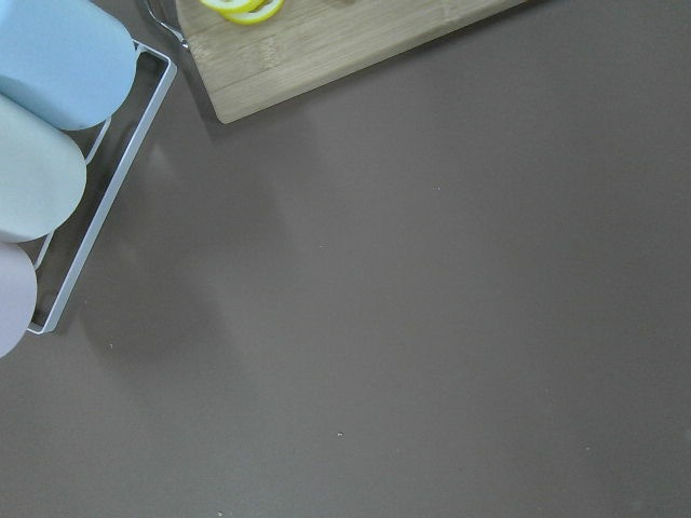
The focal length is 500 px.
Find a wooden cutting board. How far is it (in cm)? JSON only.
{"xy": [325, 54], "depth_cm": 36.7}
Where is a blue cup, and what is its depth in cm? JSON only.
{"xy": [59, 54], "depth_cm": 25.7}
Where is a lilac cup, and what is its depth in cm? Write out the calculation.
Location: (9, 296)
Opposite edges: (18, 247), (18, 341)
Size in the image = 341 - 247 = 94 px
True size ≈ 5.5 cm
Depth = focal length × true size / size in the image = 500 × 5.5 / 94 = 29.3 cm
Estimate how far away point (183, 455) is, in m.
0.386
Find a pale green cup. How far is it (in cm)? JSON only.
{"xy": [34, 172], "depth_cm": 27.1}
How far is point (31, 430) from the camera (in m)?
0.388
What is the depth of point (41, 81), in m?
0.259
